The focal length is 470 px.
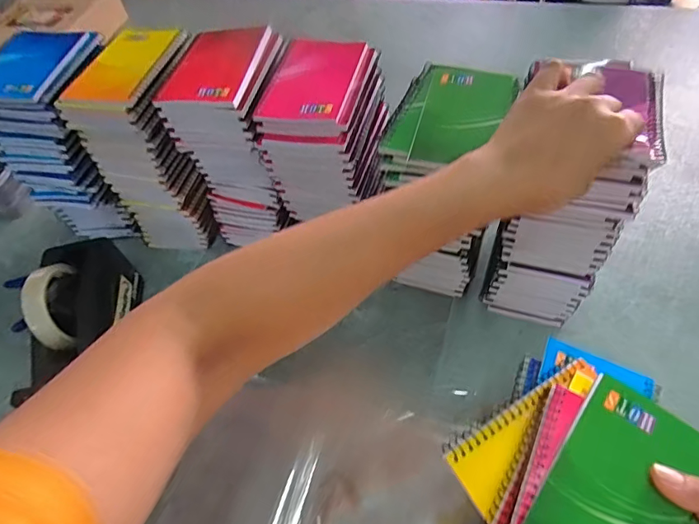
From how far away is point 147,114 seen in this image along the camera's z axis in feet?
1.67

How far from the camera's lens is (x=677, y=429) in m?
0.28

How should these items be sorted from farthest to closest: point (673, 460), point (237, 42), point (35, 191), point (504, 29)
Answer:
point (504, 29) > point (35, 191) > point (237, 42) > point (673, 460)

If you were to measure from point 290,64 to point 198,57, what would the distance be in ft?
0.33

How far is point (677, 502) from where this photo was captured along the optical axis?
0.25 m

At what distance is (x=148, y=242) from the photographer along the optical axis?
0.68 metres

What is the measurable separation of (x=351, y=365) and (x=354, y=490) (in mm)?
126

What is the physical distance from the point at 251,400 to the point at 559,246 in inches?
13.85

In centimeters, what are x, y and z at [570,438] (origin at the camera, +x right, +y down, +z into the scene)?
(13.6, 10.9, 28.1)

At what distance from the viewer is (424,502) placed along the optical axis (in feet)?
1.43

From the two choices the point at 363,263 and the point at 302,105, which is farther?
the point at 302,105

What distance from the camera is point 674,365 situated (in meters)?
0.47

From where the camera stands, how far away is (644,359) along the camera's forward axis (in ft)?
1.58

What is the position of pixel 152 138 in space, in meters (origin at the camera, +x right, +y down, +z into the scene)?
(-0.216, -0.136, 0.532)

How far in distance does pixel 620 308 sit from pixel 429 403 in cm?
24.7

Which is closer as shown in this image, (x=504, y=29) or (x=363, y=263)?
(x=363, y=263)

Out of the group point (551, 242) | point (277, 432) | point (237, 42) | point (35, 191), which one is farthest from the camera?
point (35, 191)

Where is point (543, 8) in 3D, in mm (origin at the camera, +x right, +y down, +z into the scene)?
(419, -546, 989)

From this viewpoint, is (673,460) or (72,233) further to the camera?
(72,233)

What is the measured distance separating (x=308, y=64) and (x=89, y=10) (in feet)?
3.29

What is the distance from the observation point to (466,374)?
495mm

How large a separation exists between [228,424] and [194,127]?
30.8 centimetres

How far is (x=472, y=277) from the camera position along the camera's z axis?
0.56 meters
